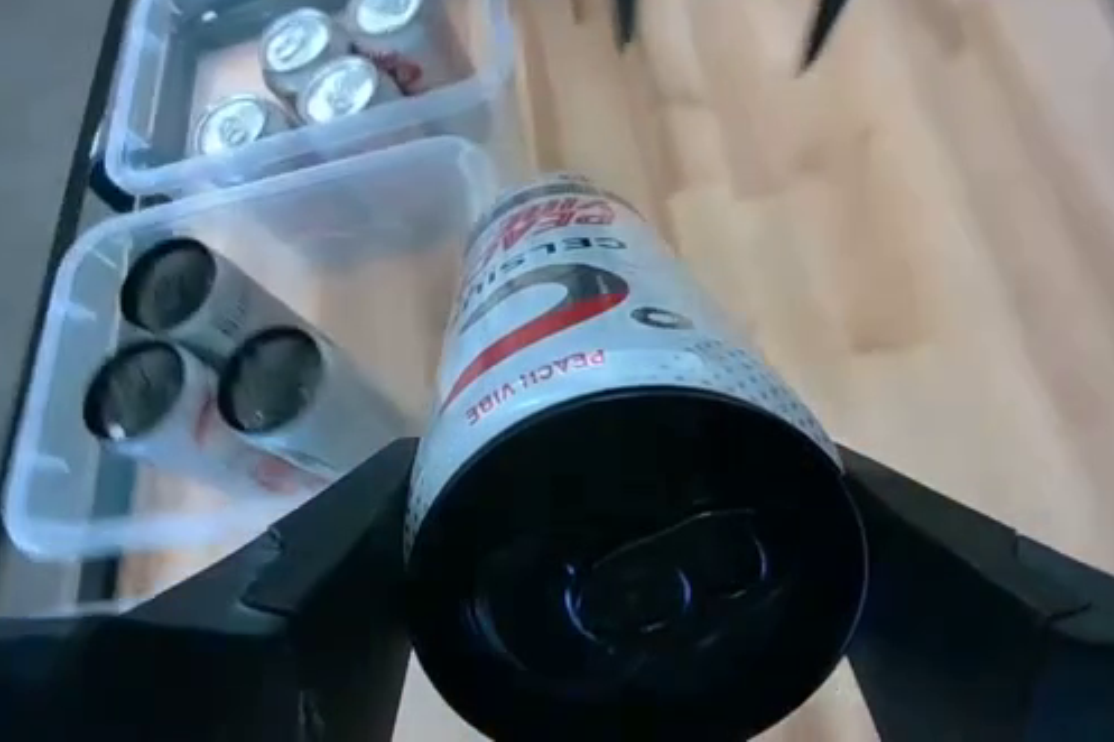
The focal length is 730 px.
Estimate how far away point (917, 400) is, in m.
0.419
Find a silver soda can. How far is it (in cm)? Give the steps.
Position in the image: (193, 301)
Edge pixels: (184, 344), (234, 264)
Span in the image = √((234 - 184)² + (344 - 264)²) = 94 px
Actual span ≈ 4.8 cm
Distance from the camera = focal length · actual span / span in the image = 730 · 4.8 / 94 = 37.3 cm
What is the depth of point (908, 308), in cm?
44.2
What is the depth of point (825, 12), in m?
0.299
